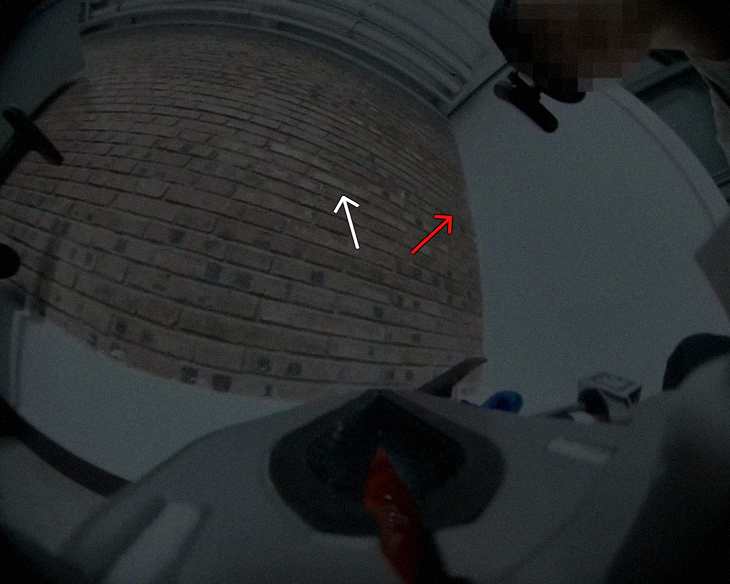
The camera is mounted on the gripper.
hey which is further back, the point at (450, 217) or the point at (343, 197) The point at (450, 217).
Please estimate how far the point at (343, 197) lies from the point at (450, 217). Roughly 0.561 metres.
